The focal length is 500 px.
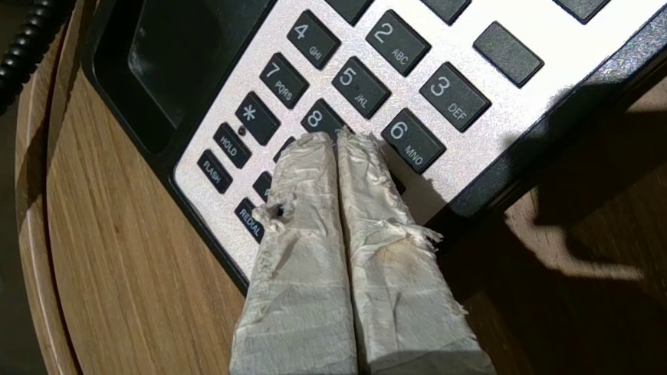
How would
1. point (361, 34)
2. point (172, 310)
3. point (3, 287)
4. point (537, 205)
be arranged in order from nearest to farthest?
point (361, 34) → point (537, 205) → point (172, 310) → point (3, 287)

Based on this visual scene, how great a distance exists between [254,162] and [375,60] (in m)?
0.051

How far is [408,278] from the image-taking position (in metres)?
0.082

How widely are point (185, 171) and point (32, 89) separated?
0.464 ft

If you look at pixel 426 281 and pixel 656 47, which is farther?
pixel 656 47

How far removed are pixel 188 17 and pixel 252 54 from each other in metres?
0.039

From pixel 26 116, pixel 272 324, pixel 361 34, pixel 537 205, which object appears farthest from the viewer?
pixel 26 116

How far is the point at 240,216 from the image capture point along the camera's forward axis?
0.534 feet

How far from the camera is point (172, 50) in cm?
18.1

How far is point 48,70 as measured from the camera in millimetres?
247

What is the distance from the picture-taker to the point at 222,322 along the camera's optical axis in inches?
8.39

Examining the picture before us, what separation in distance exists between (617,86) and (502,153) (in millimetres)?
27

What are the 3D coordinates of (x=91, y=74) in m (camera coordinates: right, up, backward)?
(-0.098, 0.046, -0.191)

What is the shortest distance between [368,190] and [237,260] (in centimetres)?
8.3

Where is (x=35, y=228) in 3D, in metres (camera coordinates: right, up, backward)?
(-0.167, -0.023, -0.262)

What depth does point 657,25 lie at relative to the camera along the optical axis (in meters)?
0.102

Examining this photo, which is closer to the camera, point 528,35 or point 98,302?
point 528,35

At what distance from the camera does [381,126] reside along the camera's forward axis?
0.133 metres

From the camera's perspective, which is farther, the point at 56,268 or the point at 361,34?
the point at 56,268

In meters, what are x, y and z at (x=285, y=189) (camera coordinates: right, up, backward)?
(-0.010, 0.000, -0.100)

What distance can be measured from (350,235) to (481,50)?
0.057 metres

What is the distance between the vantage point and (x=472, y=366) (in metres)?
0.071

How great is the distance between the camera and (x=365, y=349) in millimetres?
72
